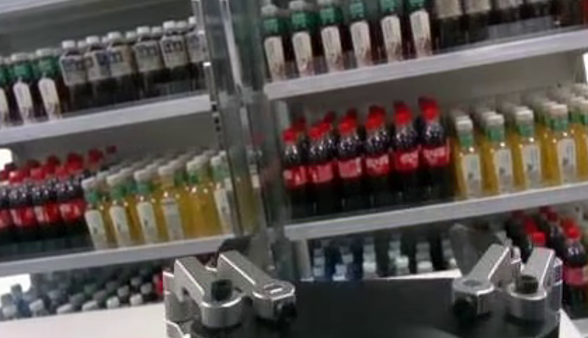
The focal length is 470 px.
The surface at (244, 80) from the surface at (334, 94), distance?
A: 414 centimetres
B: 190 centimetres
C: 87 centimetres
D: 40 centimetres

D

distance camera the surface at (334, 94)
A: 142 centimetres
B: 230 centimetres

A

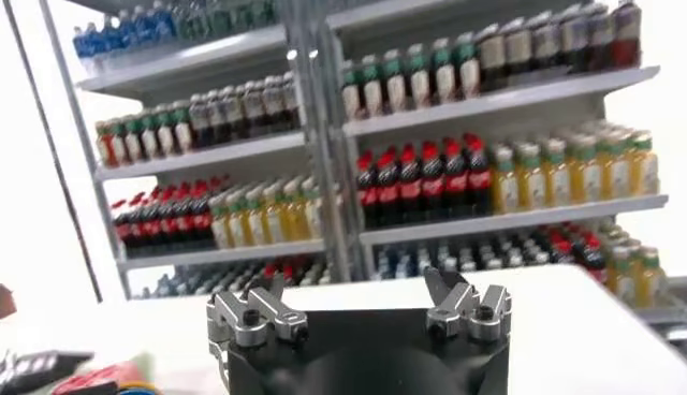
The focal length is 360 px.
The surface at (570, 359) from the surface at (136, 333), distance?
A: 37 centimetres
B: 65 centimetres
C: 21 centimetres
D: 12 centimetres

B

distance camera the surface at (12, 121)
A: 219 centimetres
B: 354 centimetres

A

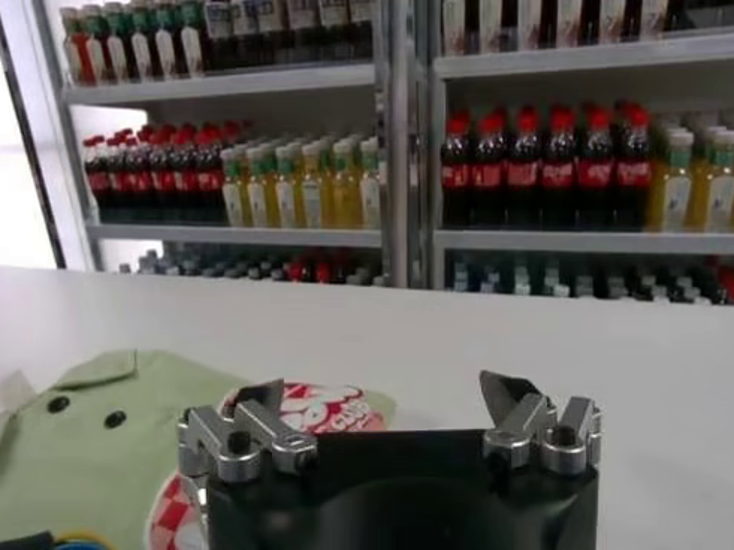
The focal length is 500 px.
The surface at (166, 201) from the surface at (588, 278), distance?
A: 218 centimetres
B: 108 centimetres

B

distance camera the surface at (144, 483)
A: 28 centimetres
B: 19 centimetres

A

